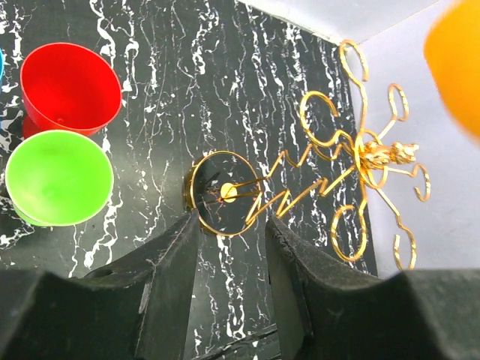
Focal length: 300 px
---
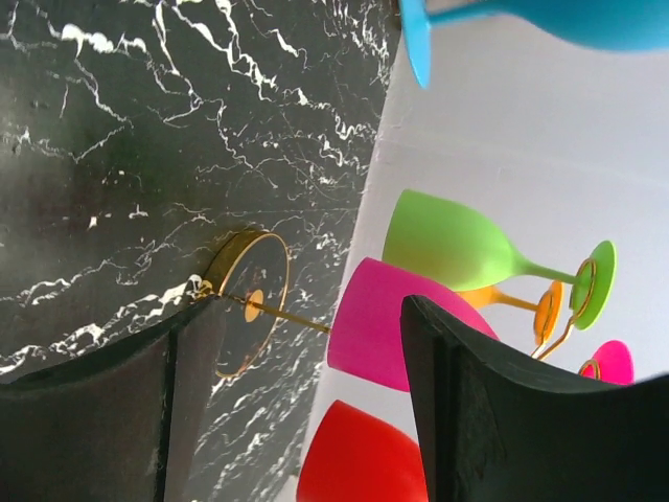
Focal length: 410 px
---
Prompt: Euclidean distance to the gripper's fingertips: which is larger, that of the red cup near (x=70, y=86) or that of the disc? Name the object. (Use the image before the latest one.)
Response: The disc.

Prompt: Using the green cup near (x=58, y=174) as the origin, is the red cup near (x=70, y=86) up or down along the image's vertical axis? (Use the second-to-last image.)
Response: Up.

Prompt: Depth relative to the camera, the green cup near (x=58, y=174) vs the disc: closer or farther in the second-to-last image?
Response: Closer.

